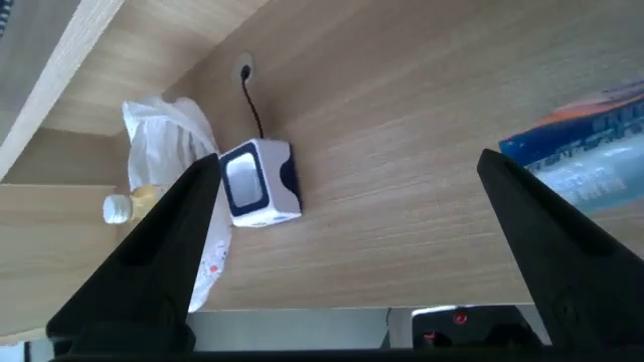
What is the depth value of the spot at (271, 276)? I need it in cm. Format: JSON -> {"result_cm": 50.1}
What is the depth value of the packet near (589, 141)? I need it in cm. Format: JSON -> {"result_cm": 16.9}
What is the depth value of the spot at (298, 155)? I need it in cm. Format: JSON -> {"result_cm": 48.2}
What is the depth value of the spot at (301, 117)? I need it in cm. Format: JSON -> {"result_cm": 48.6}
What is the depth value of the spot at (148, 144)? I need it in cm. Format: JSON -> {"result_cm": 62.5}
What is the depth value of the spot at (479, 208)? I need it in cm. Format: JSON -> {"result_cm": 32.7}
